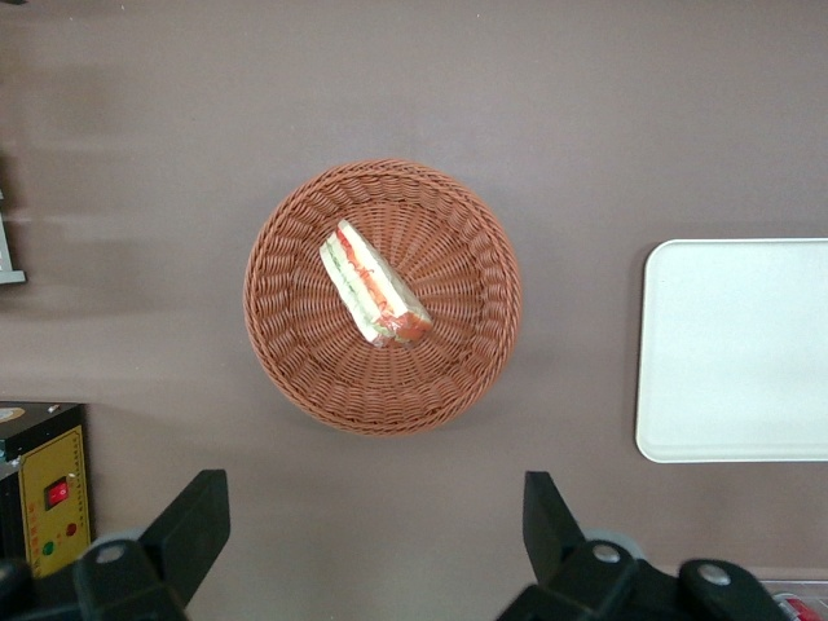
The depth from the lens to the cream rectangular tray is 23.1 inches.
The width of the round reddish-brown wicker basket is 11.5 inches.
